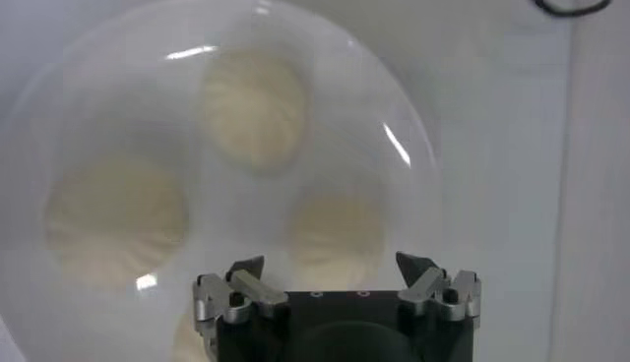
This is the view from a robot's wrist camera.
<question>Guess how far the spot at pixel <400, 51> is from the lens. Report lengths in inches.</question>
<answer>That's 11.3 inches.</answer>
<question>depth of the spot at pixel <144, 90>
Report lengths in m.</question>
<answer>Looks like 0.218 meters.</answer>
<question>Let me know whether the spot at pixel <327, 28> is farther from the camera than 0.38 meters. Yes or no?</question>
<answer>No.</answer>
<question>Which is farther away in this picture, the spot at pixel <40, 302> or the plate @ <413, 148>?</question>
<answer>That's the plate @ <413, 148>.</answer>
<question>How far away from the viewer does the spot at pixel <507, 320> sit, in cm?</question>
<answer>Approximately 33.1 centimeters.</answer>
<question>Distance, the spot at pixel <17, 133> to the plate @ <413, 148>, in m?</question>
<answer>About 0.275 meters.</answer>
